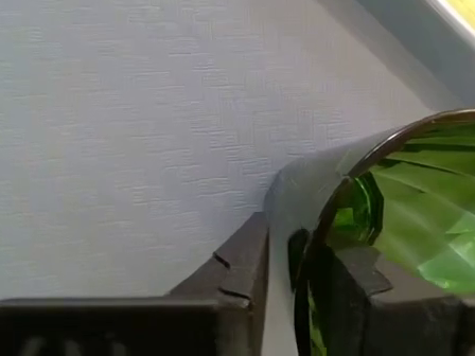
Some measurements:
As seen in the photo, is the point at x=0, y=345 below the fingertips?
yes
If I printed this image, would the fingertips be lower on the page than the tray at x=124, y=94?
yes
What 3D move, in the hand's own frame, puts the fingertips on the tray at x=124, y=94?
left: 0.079 m, then up: 0.028 m, then forward: 0.083 m
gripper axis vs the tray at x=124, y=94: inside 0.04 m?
no
